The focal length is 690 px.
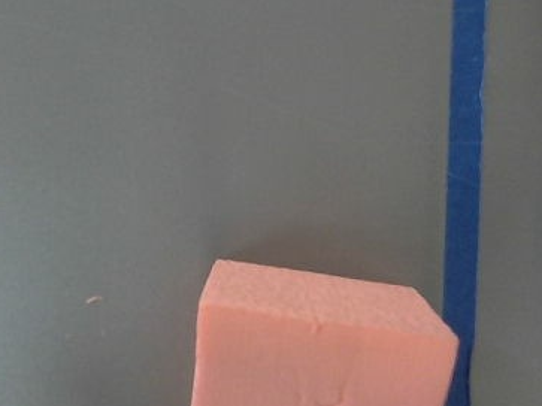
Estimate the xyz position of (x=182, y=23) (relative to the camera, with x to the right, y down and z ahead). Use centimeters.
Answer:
(-2.6, -5.3, 20.3)

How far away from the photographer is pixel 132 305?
0.210 meters

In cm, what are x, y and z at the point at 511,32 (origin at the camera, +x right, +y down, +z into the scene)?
(6.9, -4.9, 20.3)

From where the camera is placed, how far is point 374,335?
149 millimetres

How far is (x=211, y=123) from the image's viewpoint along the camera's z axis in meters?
0.205

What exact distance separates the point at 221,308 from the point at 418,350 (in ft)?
0.142

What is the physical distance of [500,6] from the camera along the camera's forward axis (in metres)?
0.202

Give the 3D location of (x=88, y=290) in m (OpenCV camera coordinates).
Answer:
(-0.056, 0.027, 0.210)

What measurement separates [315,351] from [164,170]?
0.082m

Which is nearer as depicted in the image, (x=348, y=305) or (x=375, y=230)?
(x=348, y=305)

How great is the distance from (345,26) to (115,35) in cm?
6.7

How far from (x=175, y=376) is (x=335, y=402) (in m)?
0.076

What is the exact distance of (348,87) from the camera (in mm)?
204

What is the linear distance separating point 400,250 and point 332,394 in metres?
0.069

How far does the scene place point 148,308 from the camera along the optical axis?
8.29 inches

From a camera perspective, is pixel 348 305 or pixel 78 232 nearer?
pixel 348 305

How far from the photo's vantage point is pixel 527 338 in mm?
210

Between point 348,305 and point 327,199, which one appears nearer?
point 348,305

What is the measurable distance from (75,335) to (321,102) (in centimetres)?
10.3

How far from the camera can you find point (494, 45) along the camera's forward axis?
0.666 feet

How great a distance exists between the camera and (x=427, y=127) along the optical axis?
205mm
